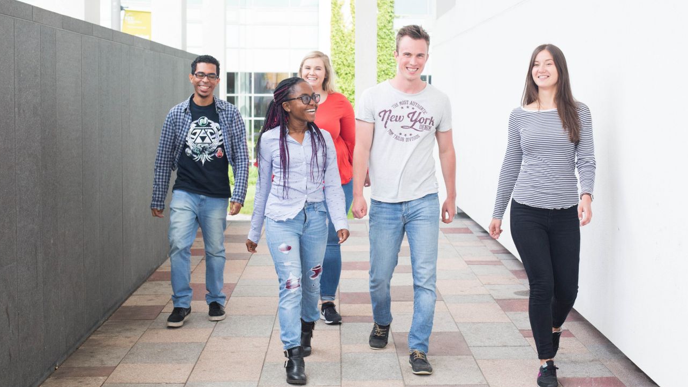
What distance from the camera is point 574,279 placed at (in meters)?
4.40

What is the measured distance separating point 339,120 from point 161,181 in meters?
1.31

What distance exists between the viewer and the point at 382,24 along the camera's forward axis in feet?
120

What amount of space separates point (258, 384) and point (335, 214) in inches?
40.2

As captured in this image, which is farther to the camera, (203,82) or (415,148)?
(203,82)

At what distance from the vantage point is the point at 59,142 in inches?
181

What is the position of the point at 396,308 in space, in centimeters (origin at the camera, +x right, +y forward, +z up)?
(39, 610, -85)

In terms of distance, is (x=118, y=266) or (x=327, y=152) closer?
(x=327, y=152)

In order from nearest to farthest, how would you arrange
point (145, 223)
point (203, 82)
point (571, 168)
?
point (571, 168) < point (203, 82) < point (145, 223)

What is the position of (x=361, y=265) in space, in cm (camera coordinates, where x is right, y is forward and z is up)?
(16, 777, -68)

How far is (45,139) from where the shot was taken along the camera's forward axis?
4378mm

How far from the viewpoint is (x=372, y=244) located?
479 centimetres

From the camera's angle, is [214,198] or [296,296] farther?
[214,198]

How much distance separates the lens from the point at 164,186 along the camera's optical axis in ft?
18.7

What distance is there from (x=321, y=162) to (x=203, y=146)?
126 centimetres

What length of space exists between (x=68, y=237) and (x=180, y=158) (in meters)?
1.05

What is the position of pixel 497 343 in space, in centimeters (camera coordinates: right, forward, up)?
(97, 521, -95)

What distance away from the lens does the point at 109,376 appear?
4.54 m

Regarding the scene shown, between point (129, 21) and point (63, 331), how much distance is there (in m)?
14.2

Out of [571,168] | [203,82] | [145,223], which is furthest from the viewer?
[145,223]

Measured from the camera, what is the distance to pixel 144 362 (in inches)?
189

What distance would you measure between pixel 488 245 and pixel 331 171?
180 inches

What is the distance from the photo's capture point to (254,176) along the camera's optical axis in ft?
84.8
